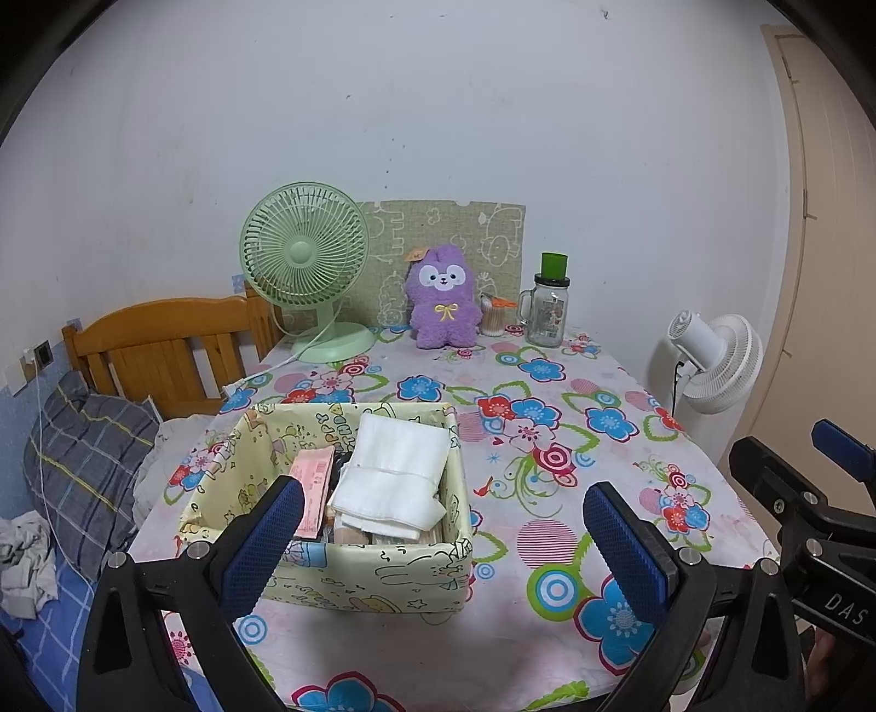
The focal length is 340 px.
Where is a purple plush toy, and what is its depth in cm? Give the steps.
Pixel: (439, 285)
Edges: (412, 302), (473, 293)
Size in the image = √((473 − 412)² + (302 − 293)²) = 62 px
Actual size ≈ 12.3 cm
Depth = focal length × actual size ÷ size in the image = 340 × 12.3 ÷ 62 = 67.5 cm
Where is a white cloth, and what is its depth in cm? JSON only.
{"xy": [390, 478], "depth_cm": 23.0}
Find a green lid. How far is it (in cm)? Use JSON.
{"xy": [552, 260], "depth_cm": 60.6}
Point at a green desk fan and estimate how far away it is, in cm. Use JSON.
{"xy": [305, 233], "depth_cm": 46.1}
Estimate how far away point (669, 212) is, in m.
0.670
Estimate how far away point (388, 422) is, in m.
0.261
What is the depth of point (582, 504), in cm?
31.8
